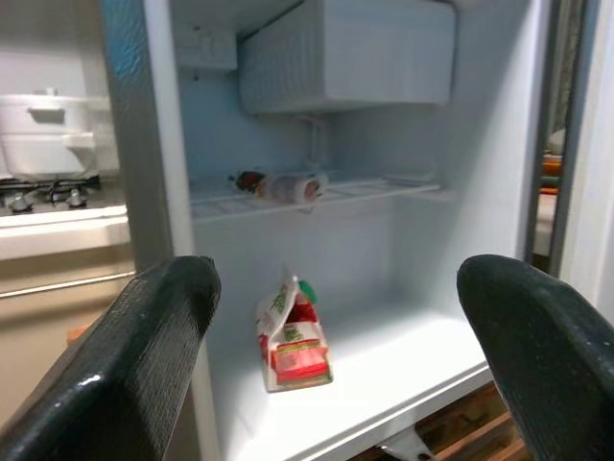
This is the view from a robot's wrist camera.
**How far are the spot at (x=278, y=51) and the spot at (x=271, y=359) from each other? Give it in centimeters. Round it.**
34

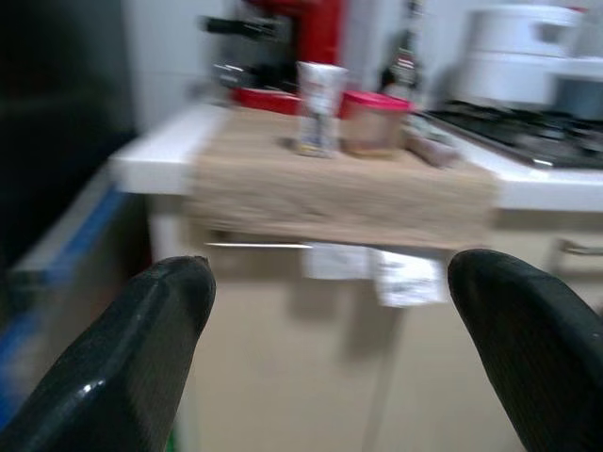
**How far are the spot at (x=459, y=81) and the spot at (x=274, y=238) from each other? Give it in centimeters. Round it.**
57

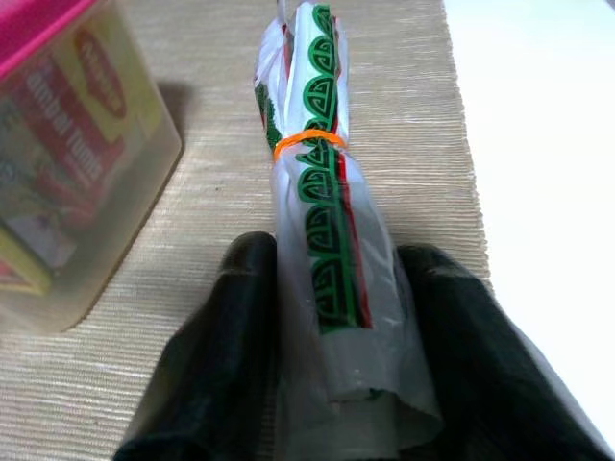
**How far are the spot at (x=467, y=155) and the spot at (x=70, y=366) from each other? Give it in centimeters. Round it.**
13

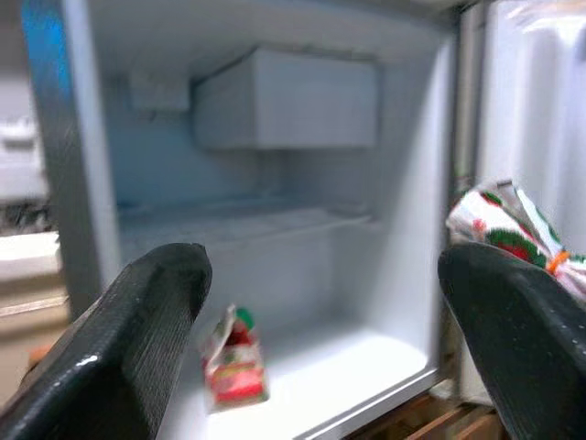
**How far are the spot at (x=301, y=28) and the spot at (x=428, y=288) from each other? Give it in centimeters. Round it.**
34

